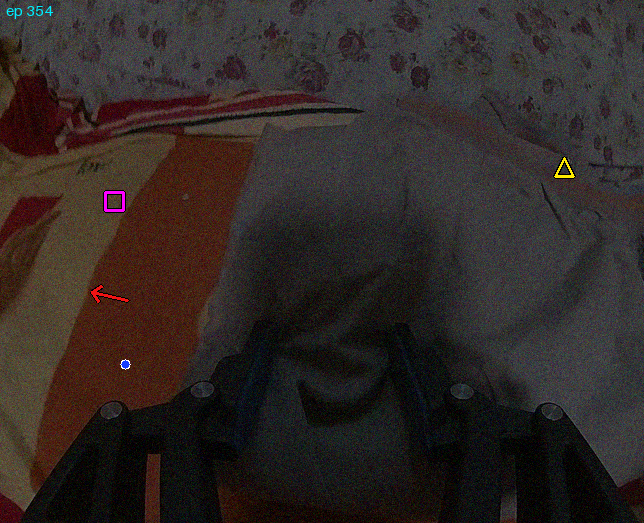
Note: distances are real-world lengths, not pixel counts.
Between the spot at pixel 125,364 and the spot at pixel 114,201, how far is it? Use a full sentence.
The direct distance between the spot at pixel 114,201 and the spot at pixel 125,364 works out to 13 cm.

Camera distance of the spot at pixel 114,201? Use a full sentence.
The camera sees the spot at pixel 114,201 at a depth of 19 cm.

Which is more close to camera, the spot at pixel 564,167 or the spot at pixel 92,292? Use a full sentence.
Depth-wise, of the spot at pixel 564,167 and the spot at pixel 92,292, the nearer is the spot at pixel 92,292.

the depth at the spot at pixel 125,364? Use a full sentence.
The distance between the camera and the spot at pixel 125,364 comes out to 13 cm.

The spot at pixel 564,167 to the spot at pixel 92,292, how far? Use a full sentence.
From the spot at pixel 564,167 to the spot at pixel 92,292 it is 39 cm.

